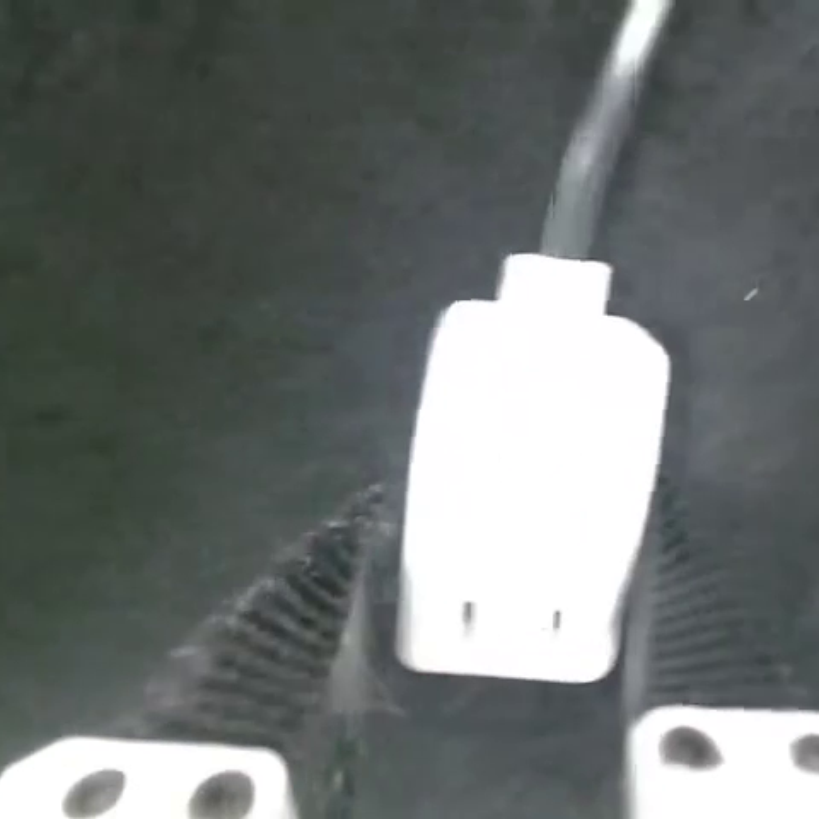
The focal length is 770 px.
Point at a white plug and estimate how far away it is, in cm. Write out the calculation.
Pixel: (545, 391)
Edges: (507, 676), (560, 260)
Span in pixels = √((560 - 507)² + (676 - 260)²) = 419 px
True span ≈ 5.7 cm
Distance from the camera = focal length · true span / span in pixels = 770 · 5.7 / 419 = 10.5 cm
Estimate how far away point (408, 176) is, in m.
0.10
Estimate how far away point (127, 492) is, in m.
0.12
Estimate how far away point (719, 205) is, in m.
0.11
